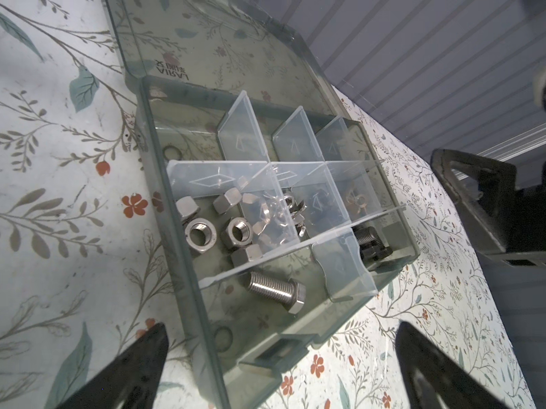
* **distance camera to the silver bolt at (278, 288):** 0.19 m.
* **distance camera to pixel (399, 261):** 0.28 m.
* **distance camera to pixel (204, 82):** 0.25 m.
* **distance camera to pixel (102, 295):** 0.14 m.
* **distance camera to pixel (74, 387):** 0.12 m.
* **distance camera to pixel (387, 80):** 0.49 m.
